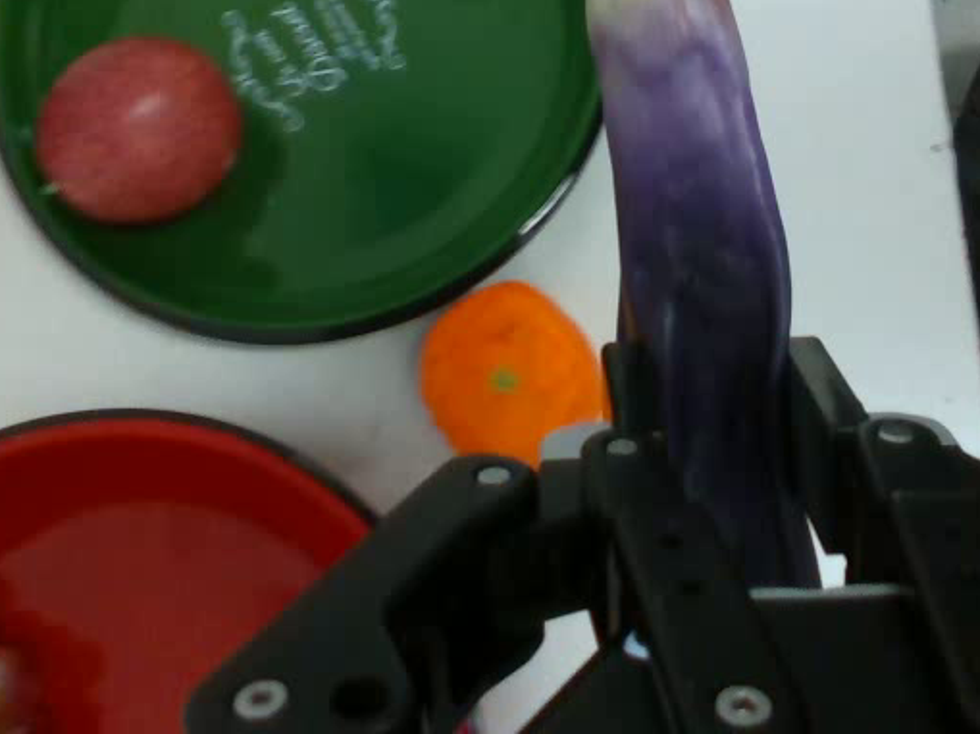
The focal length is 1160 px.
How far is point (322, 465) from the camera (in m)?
0.404
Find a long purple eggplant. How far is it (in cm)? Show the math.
Pixel: (703, 241)
Opposite edges: (618, 221), (777, 204)
Size in the image = sqrt((777 - 618)^2 + (221 - 204)^2) = 160 px
Actual size ≈ 2.6 cm
Distance = focal length * actual size / size in the image = 1160 * 2.6 / 160 = 18.9 cm
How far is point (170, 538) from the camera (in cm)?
39.4
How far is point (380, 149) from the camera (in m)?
0.423
